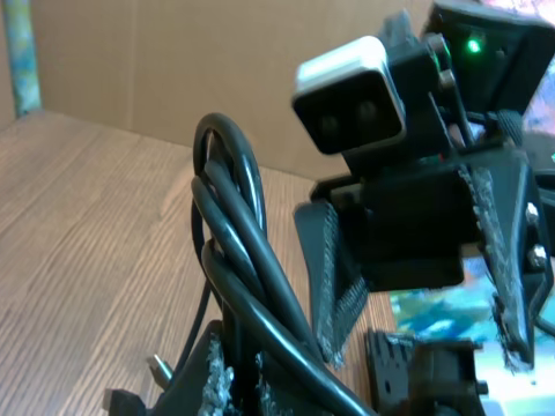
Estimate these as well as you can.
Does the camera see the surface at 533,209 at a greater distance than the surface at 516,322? Yes.
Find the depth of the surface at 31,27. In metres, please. 0.722 m.
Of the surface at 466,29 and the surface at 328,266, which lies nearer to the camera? The surface at 328,266.
